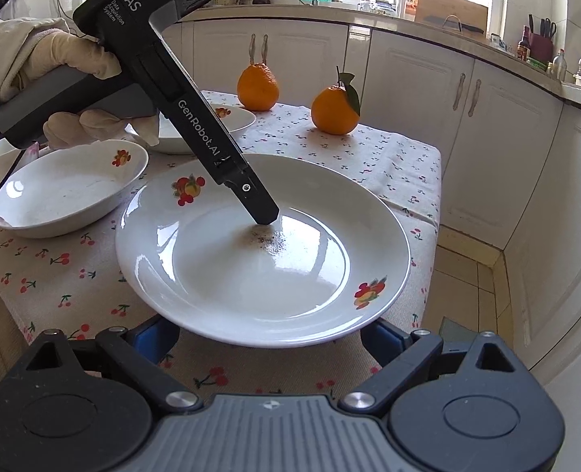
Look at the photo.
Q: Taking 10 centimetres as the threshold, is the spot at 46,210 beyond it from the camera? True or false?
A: True
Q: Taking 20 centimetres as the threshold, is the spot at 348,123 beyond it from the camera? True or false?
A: True
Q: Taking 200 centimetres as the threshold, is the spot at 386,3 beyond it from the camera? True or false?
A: False
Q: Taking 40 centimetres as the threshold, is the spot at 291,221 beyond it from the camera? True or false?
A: False
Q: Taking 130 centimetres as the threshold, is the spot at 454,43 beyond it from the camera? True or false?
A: False
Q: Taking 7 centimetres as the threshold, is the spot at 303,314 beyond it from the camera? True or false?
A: True
